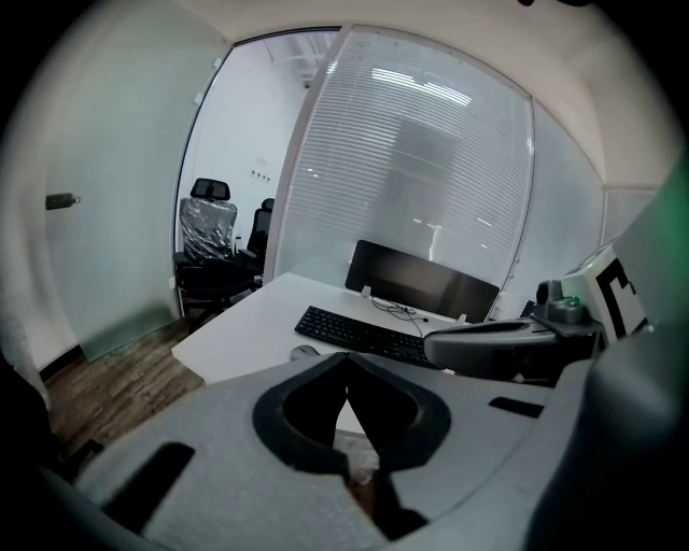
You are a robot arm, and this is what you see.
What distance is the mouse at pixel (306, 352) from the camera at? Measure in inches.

13.1in

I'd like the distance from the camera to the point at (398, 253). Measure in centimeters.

68.5cm

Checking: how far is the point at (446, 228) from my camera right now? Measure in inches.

26.8in

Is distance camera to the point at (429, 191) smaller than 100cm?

Yep

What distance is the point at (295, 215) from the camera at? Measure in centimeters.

73.7cm

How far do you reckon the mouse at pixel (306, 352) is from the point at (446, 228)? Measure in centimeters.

76.5cm

